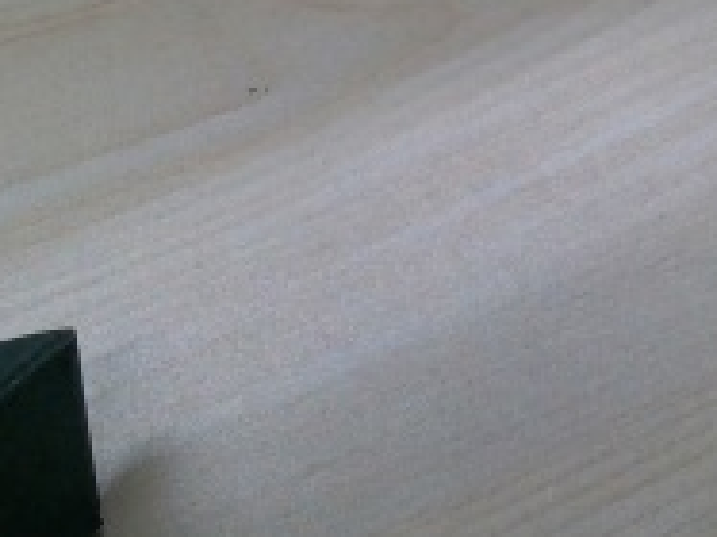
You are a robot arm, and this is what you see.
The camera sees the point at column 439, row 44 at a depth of 13.4 centimetres.
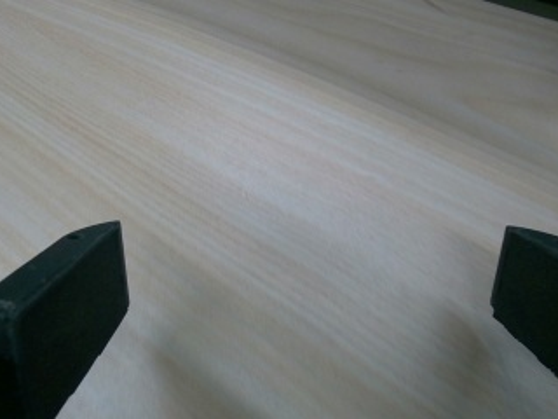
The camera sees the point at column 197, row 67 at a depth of 16.3 centimetres.
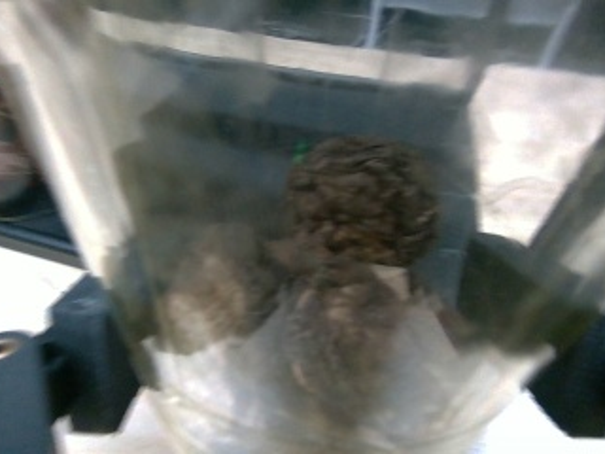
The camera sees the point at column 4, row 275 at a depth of 16.8 centimetres.
